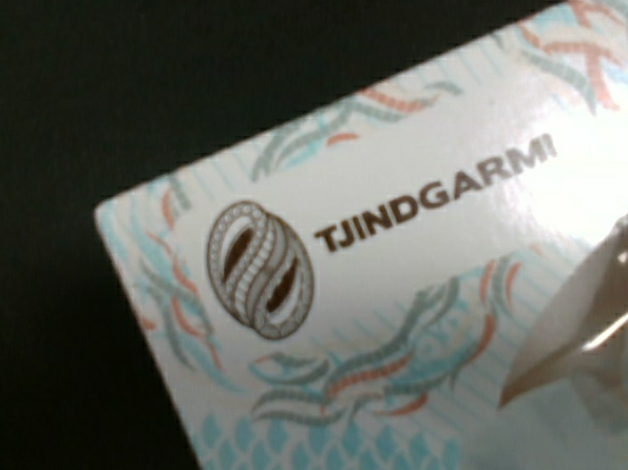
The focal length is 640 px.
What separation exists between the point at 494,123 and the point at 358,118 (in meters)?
0.018

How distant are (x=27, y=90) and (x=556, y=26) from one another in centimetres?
14.9

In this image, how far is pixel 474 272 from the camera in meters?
0.087

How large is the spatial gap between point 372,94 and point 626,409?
2.16 inches

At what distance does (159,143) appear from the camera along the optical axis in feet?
0.599

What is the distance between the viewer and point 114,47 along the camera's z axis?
0.183 meters

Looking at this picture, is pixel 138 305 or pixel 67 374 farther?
pixel 67 374

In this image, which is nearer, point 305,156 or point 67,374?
point 305,156

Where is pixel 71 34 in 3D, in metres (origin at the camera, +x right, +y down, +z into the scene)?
(-0.069, -0.057, 0.183)

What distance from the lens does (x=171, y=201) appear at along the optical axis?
0.287 ft

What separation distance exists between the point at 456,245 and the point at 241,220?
2.9 centimetres

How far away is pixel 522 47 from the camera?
0.088 m

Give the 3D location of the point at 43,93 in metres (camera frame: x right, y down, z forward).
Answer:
(-0.077, -0.040, 0.183)

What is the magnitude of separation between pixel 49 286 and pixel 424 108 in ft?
0.440

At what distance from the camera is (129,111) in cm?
18.3

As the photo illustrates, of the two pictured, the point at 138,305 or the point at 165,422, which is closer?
the point at 138,305

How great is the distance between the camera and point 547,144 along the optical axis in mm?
87

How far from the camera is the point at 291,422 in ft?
0.284

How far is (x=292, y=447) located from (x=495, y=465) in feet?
0.089

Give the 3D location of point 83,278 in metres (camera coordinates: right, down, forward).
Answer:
(-0.065, 0.012, 0.182)

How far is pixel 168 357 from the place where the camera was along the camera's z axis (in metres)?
0.087
